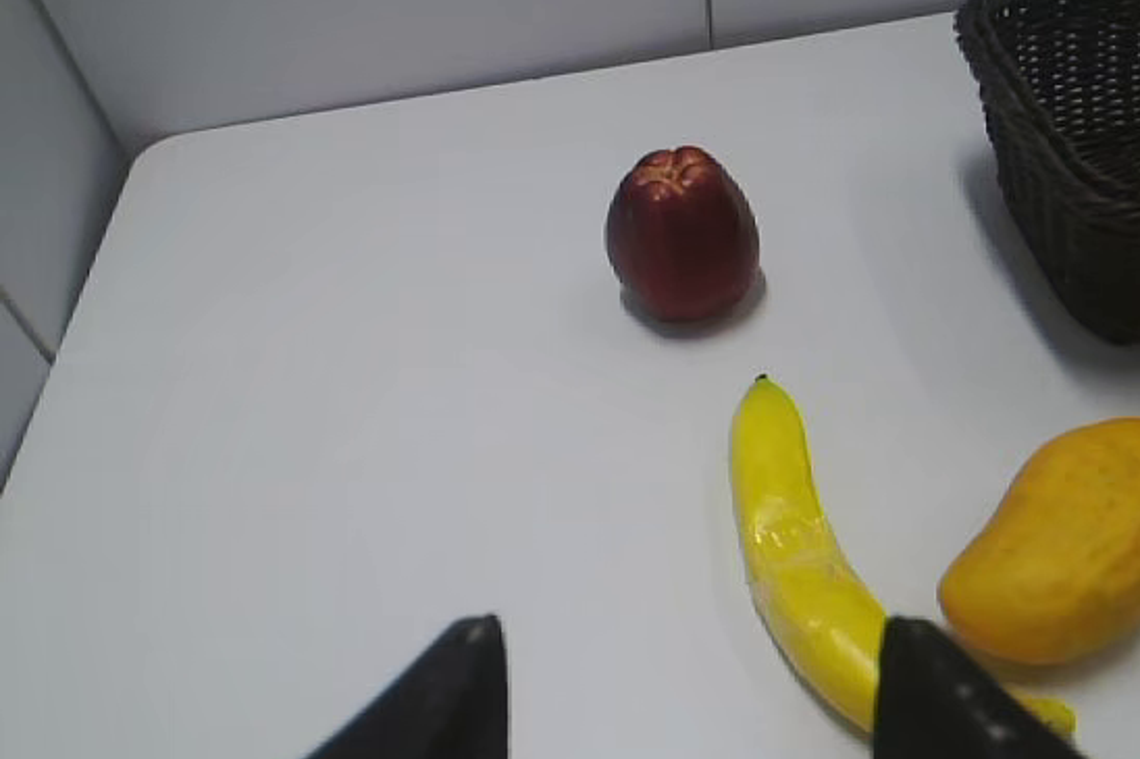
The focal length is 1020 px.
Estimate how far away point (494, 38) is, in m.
0.67
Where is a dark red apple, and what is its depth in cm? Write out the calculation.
Location: (681, 231)
Endpoints: (642, 159), (718, 312)
Span in pixels = sqrt((718 - 642)^2 + (312 - 159)^2) = 171 px
Actual span ≈ 8.4 cm
Depth = focal length * actual span / span in pixels = 1020 * 8.4 / 171 = 50.1 cm
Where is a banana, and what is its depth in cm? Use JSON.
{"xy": [824, 620], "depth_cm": 36.5}
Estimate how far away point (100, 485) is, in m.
0.48
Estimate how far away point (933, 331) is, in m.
0.51
